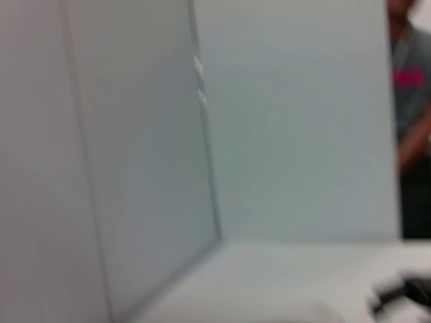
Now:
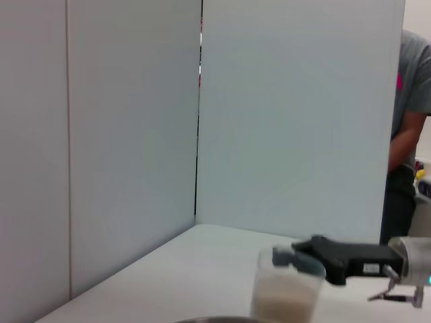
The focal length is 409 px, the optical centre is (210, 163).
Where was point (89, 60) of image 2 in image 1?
[92, 108]
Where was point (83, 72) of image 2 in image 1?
[88, 120]
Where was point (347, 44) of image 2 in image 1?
[328, 45]
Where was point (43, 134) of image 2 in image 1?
[63, 184]
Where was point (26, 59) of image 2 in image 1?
[37, 121]
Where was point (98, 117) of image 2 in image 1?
[109, 157]
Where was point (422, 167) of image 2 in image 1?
out of view
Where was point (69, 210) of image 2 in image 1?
[97, 247]
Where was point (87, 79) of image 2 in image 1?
[94, 126]
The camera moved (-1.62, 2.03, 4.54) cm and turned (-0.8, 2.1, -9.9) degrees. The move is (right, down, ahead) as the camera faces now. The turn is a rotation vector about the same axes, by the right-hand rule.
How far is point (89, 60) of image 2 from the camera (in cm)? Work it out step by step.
In image 1: (92, 108)
Lens distortion: small
Corrected for the turn = (92, 108) rotated by (0.8, -2.1, 9.9) degrees = (87, 81)
Parallax in y = 81 − 60 = 21 px
Pixels from centre = 81 − 163 = -82 px
Depth = (focal length × move down − pixels from centre × move ahead) ÷ parallax = (409 × 2.03 − (-82) × 4.54) ÷ 21 = (830.27 − (-372.28)) ÷ 21 = 1202.55 ÷ 21 = 57.3 cm
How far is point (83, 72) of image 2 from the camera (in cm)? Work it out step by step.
In image 1: (88, 120)
Lens distortion: small
Corrected for the turn = (88, 120) rotated by (0.8, -2.1, 9.9) degrees = (81, 92)
Parallax in y = 92 − 72 = 20 px
Pixels from centre = 92 − 163 = -71 px
Depth = (focal length × move down − pixels from centre × move ahead) ÷ parallax = (409 × 2.03 − (-71) × 4.54) ÷ 20 = (830.27 − (-322.34)) ÷ 20 = 1152.61 ÷ 20 = 57.6 cm
